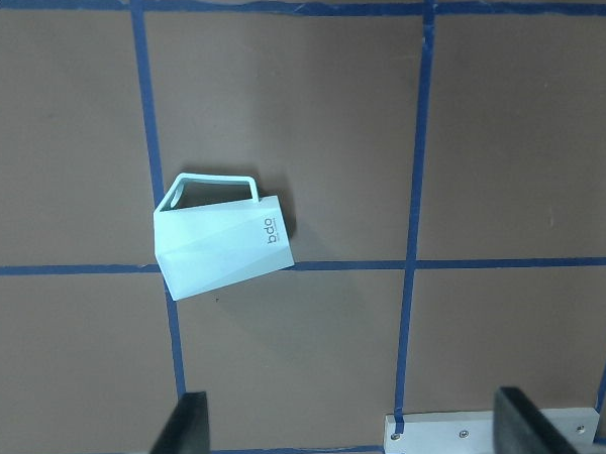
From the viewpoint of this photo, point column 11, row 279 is 48.8cm away.
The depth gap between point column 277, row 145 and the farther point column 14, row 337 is 7.6cm.
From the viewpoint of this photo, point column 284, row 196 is 45.8cm away.
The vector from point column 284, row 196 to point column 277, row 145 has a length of 5.0cm.
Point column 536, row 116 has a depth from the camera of 43.0cm.
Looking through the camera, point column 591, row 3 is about 39.2cm away.
